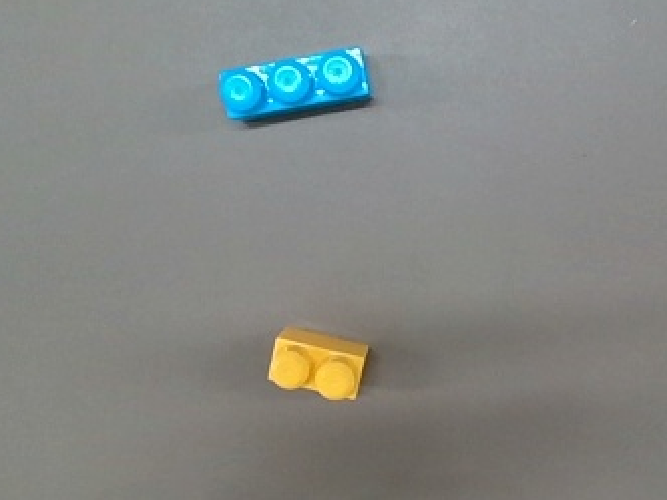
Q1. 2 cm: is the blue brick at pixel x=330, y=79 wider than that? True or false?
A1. true

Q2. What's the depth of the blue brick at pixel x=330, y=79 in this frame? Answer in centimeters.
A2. about 49.4 cm

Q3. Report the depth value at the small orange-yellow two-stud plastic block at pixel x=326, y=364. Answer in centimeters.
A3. about 53.0 cm

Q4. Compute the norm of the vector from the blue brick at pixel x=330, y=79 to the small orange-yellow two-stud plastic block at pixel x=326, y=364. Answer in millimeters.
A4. about 188 mm

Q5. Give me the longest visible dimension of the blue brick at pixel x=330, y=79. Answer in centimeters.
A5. about 9.4 cm

